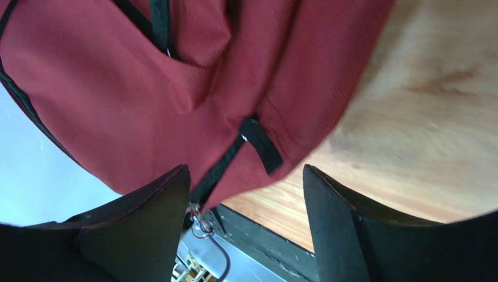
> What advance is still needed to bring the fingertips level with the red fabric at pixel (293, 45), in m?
Around 0.016 m
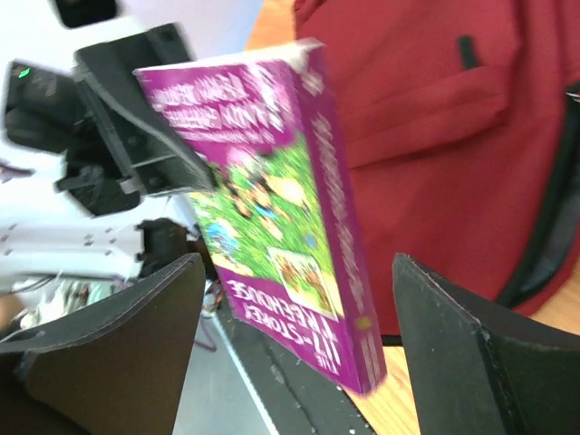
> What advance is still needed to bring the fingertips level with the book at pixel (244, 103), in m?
Around 0.064 m
